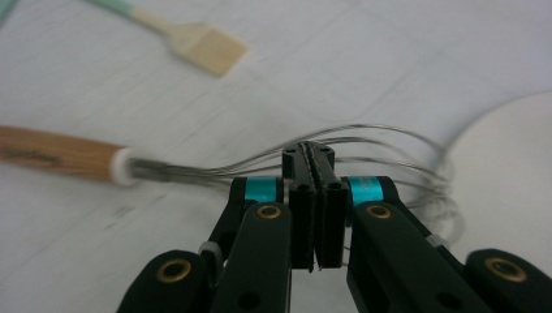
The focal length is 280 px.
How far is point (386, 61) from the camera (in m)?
0.191
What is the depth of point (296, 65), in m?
0.192
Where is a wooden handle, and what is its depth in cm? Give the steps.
Location: (57, 153)
Opposite edges: (62, 172), (68, 137)
Size in pixels = sqrt((68 - 62)^2 + (172 - 137)^2) = 36 px
Physical size: about 2.0 cm
Distance = focal length * physical size / size in pixels = 280 * 2.0 / 36 = 15.6 cm
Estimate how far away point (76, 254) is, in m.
0.141
